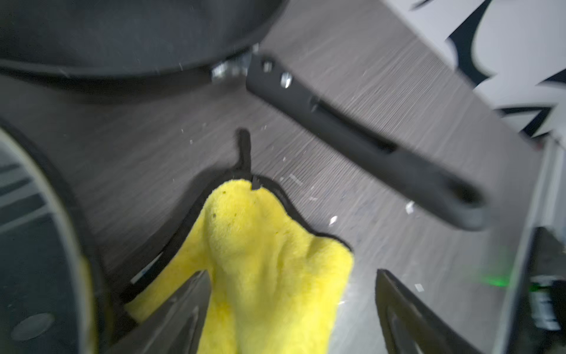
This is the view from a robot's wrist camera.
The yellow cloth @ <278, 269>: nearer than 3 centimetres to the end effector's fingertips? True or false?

False

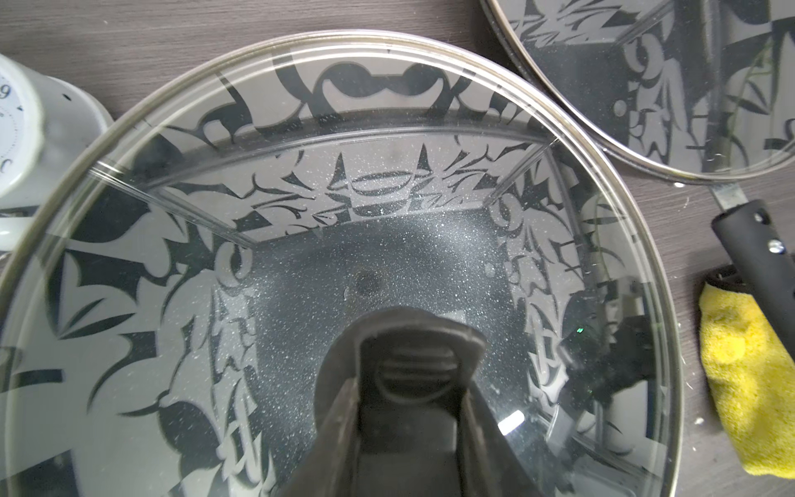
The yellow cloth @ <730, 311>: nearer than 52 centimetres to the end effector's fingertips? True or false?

True

